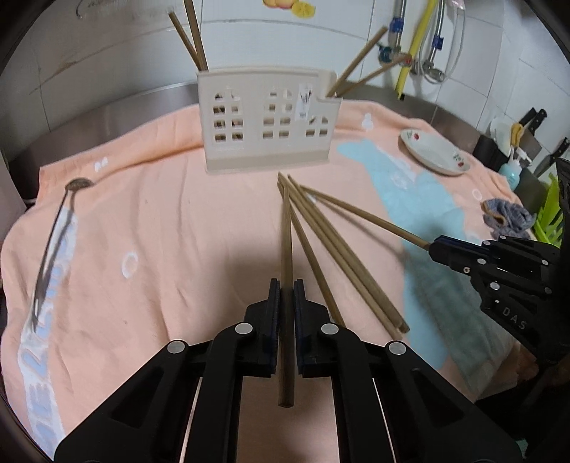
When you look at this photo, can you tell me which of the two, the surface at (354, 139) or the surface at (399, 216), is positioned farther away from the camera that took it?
the surface at (354, 139)
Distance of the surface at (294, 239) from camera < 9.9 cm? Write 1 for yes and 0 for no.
0
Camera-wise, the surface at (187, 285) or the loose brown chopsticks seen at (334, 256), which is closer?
the surface at (187, 285)
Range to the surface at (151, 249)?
19 cm
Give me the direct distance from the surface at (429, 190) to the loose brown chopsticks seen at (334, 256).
25 cm
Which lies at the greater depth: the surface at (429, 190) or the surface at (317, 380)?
the surface at (429, 190)
